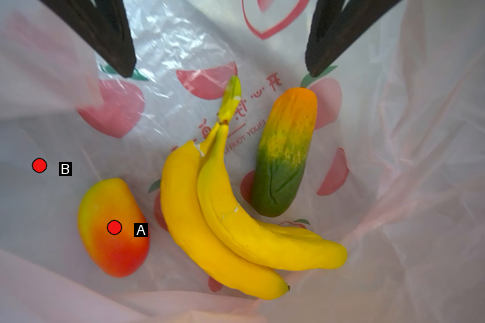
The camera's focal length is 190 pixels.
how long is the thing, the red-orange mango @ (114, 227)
7.9 cm.
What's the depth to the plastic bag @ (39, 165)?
17.3 cm.
